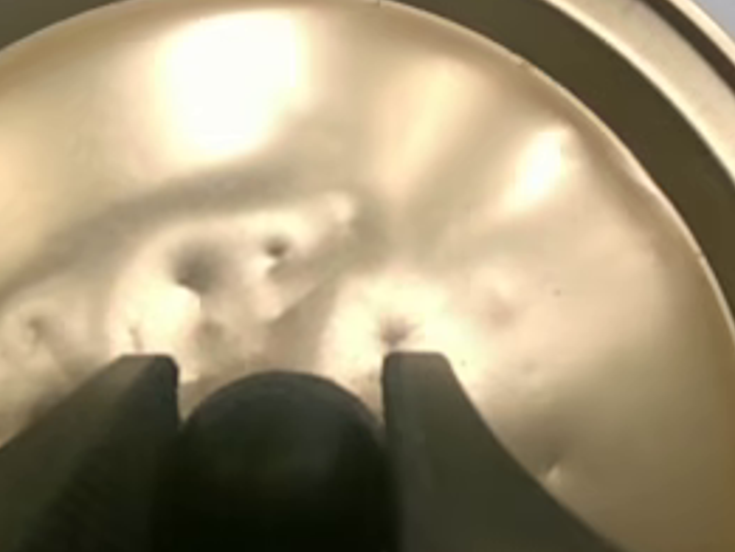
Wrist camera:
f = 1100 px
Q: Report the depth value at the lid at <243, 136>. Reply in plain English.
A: It's roughly 14.7 cm from the lens.
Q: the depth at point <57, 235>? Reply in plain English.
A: Around 14.5 cm.
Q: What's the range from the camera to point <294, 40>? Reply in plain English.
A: I'd estimate 14.9 cm.
